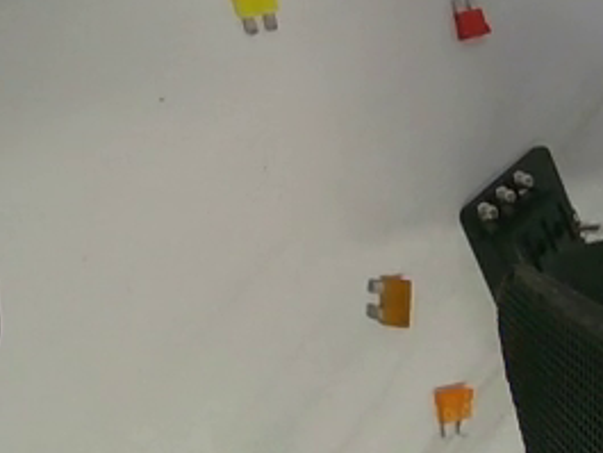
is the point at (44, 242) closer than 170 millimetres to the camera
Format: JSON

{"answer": false}

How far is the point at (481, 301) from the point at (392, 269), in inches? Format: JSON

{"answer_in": 2.1}

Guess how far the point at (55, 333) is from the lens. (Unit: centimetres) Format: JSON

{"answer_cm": 26.6}

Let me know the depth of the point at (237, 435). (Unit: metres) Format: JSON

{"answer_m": 0.305}

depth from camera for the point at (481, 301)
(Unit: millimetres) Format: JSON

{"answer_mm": 391}

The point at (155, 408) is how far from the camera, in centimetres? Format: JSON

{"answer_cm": 28.6}

